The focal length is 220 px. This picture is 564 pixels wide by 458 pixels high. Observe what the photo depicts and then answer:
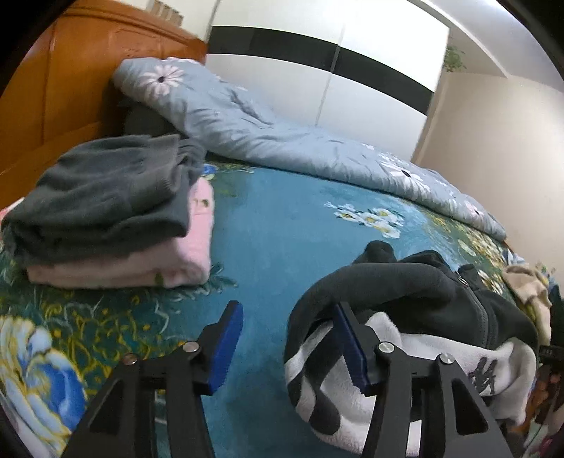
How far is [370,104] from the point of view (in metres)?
1.49

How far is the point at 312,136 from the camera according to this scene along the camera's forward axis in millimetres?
786

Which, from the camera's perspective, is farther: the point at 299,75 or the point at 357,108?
the point at 357,108

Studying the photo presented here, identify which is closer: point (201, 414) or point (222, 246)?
point (201, 414)

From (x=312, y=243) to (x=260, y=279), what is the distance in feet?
0.41

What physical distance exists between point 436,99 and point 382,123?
2.25m

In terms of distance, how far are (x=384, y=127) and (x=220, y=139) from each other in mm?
1728

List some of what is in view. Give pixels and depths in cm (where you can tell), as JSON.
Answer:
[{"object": "light blue floral quilt", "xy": [282, 141], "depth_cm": 63.8}, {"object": "blue floral bedspread", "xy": [282, 218], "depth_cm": 39.2}, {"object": "wooden headboard", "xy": [53, 106]}, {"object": "beige garment", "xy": [525, 285]}, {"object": "grey garment", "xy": [102, 197], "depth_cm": 13.1}]

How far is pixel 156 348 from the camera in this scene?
0.16 m

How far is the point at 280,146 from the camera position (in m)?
0.59

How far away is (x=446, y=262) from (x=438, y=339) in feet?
1.13

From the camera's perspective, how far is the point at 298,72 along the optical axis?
4.345 ft

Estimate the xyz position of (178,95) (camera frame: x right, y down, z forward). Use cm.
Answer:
(-30.2, -42.6, 43.6)

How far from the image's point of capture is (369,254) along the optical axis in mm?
323

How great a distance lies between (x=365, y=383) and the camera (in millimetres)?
62

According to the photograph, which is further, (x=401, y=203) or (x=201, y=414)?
(x=401, y=203)

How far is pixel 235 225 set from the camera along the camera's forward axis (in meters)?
0.34

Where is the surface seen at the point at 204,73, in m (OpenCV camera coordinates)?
(-0.299, -0.638, 0.559)
